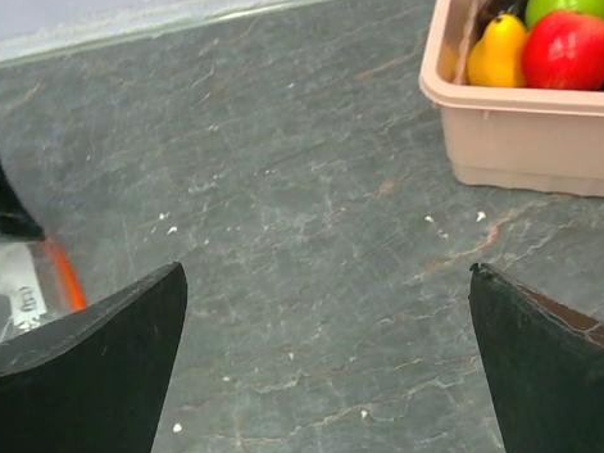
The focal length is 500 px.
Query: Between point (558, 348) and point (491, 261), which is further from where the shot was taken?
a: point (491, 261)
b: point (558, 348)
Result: a
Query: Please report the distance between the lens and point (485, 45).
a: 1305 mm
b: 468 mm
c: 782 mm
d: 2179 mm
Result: b
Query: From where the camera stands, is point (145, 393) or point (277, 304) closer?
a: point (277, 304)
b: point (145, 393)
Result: b
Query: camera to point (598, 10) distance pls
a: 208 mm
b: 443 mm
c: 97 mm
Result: b
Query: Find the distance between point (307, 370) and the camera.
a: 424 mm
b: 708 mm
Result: a
